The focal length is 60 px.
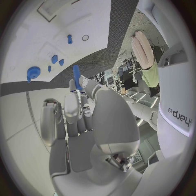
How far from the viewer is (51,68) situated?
190 mm

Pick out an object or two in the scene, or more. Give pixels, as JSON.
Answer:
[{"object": "slim blue peg", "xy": [76, 74]}]

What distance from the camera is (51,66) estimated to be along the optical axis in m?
0.17

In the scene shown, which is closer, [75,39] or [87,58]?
[75,39]

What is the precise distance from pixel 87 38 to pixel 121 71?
71.60 inches

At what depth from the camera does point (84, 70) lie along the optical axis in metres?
0.39

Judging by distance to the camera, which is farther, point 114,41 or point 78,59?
point 78,59

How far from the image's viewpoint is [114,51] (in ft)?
0.87

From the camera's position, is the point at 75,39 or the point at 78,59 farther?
the point at 78,59

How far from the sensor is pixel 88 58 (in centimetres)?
26.7

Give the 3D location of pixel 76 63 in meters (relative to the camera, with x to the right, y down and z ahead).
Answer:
(-0.105, -0.149, 0.269)

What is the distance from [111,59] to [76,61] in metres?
0.27

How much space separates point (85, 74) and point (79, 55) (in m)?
0.29

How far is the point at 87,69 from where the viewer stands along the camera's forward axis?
1.316 feet

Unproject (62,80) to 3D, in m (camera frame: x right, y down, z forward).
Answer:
(-0.274, -0.112, 0.392)

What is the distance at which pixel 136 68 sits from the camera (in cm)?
166.9

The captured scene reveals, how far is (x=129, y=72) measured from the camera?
182.0cm

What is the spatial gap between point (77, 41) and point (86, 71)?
311 mm
